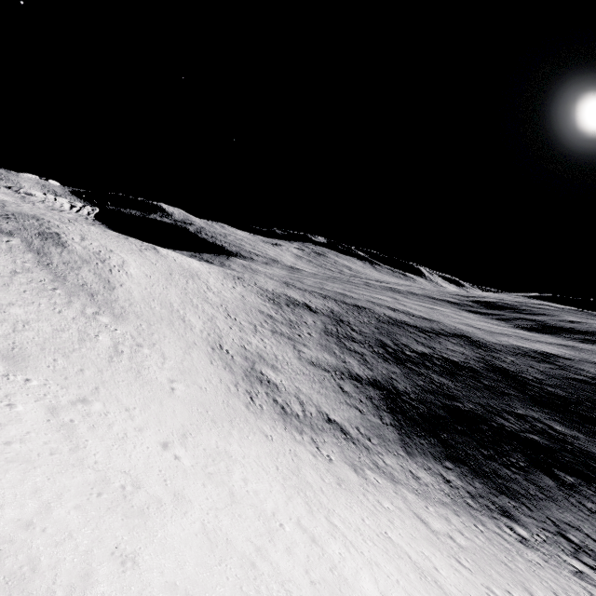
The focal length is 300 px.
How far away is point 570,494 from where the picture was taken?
3028 cm

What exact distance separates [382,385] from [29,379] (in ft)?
136

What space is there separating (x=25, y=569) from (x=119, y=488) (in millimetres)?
4473

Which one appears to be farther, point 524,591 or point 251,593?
point 524,591

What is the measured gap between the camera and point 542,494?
98.3 feet

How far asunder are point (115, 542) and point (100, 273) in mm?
31635

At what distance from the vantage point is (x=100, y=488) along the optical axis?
10609 mm

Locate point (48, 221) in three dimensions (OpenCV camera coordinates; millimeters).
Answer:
(-33098, -10208, 39594)

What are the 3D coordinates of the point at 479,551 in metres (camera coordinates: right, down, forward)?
(12.90, 18.07, 21.22)

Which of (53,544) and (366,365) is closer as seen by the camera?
(53,544)

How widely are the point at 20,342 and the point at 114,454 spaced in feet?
34.6

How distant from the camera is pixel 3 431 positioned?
10.9 metres

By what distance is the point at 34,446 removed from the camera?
36.1 ft

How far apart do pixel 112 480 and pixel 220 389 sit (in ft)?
55.4

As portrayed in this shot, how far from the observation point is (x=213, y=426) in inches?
862

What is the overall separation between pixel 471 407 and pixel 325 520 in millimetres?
36420

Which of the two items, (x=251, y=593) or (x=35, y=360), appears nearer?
(x=251, y=593)

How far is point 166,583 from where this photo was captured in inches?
322

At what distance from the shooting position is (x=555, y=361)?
222 ft

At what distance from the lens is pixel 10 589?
6285 millimetres

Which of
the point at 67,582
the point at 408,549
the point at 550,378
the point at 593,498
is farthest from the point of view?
the point at 550,378

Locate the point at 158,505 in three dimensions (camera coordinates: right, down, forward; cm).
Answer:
(-531, 790, 1136)

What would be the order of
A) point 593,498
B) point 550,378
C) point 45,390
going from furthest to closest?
point 550,378 → point 593,498 → point 45,390
